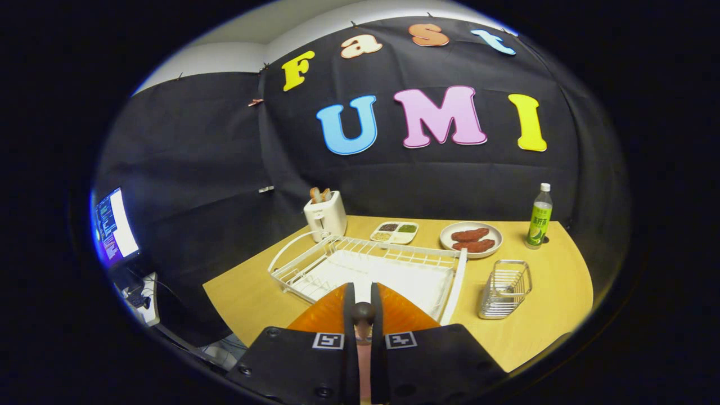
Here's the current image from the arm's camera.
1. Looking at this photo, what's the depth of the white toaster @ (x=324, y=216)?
25 inches, roughly.
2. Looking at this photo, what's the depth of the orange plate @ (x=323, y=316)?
3 inches, roughly.
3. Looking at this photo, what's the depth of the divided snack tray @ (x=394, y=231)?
26 inches, roughly.
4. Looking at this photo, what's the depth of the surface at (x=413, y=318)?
3 inches, roughly.
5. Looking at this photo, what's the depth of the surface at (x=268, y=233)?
40 inches, roughly.
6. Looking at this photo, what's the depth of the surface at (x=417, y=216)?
32 inches, roughly.
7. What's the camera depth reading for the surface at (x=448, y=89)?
It's 21 inches away.
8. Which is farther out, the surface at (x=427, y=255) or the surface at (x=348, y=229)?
It's the surface at (x=348, y=229).
